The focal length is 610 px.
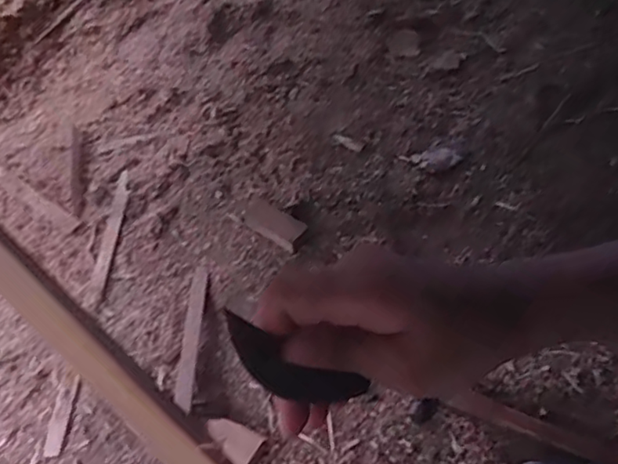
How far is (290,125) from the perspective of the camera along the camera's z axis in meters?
1.16

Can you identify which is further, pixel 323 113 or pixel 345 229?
pixel 323 113

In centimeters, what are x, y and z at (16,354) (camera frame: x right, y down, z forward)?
(-43.4, 18.2, 91.1)

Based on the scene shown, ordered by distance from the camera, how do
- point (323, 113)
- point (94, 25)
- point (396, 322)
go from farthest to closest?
1. point (94, 25)
2. point (323, 113)
3. point (396, 322)

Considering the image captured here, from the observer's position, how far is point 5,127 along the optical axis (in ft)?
4.08

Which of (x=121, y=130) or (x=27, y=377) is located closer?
(x=27, y=377)

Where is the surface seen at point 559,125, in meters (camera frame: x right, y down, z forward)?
(0.450, -0.190, 1.088)

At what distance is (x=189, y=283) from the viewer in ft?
3.16

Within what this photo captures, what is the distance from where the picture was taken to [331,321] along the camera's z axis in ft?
0.86

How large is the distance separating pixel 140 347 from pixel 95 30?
910mm

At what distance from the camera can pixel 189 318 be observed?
917mm

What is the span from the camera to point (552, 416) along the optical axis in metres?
0.75

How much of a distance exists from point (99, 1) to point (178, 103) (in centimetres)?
47.8

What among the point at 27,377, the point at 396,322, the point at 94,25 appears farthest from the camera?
the point at 94,25

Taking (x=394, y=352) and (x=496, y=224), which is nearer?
(x=394, y=352)

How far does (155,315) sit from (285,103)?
1.638 feet

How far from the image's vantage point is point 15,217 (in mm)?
1076

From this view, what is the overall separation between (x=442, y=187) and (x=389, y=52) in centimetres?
42.5

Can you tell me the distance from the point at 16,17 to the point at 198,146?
618 millimetres

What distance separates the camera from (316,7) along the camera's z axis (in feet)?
4.63

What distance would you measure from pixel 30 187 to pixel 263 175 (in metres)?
0.43

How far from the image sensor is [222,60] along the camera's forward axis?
1.34 m

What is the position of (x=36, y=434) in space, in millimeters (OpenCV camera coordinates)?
(-371, 276, 837)
